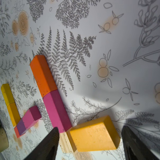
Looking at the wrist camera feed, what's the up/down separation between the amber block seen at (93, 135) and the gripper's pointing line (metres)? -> 0.010 m down
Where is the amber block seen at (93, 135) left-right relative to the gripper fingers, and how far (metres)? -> 0.004 m to the right
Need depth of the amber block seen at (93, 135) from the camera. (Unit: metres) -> 0.102 m
